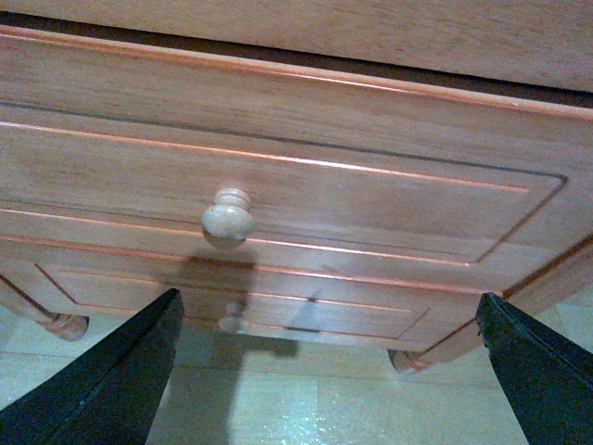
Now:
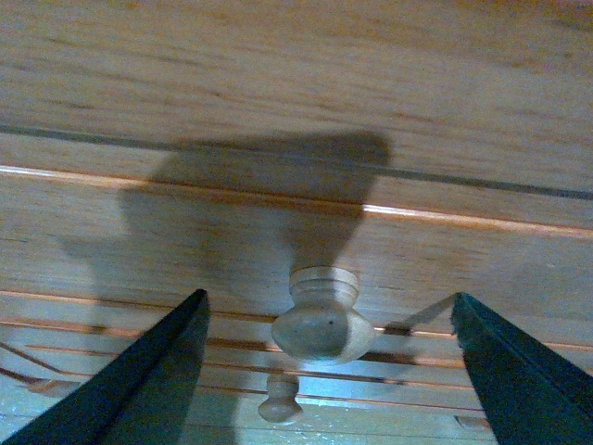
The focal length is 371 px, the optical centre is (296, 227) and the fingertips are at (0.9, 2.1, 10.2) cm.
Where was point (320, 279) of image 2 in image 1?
[226, 193]
